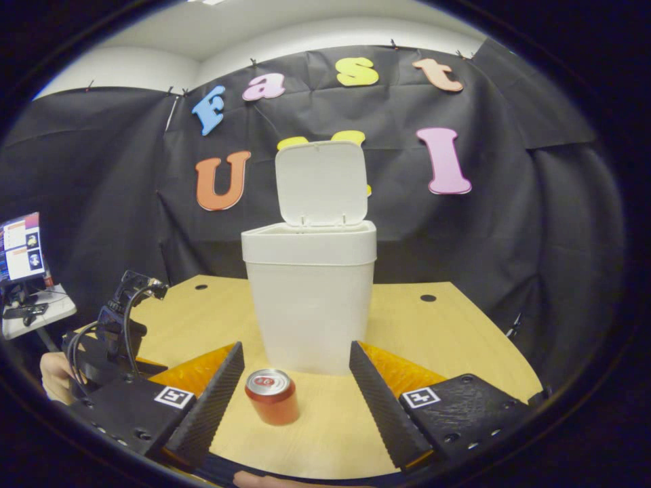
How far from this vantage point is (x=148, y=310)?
492mm

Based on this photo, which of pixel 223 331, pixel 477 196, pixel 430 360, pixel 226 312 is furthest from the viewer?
pixel 477 196

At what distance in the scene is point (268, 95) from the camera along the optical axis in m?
0.778

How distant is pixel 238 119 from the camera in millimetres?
821

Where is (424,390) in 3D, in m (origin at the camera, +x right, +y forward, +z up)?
(0.048, 0.068, -0.073)

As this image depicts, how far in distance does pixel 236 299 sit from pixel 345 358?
477 mm

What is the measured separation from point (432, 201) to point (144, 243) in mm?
1310

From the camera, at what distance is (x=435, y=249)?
28.98 inches

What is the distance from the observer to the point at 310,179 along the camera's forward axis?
1.442 ft

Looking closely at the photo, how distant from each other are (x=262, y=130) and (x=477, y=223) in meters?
0.984

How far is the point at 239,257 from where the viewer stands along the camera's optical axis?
893 millimetres

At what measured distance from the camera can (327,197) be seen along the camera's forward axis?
44.5 cm

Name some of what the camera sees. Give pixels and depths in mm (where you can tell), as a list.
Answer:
- bin (309, 298): 284 mm
- desk (446, 332): 430 mm
- lit screen (15, 247)
- can (272, 396): 177 mm

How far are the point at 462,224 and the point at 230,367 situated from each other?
836 millimetres

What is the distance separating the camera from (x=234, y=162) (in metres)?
0.846

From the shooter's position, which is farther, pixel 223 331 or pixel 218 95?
pixel 218 95

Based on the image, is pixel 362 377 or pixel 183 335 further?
pixel 183 335

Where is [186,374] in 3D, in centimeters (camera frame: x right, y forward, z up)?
(-7.3, 7.8, -8.1)
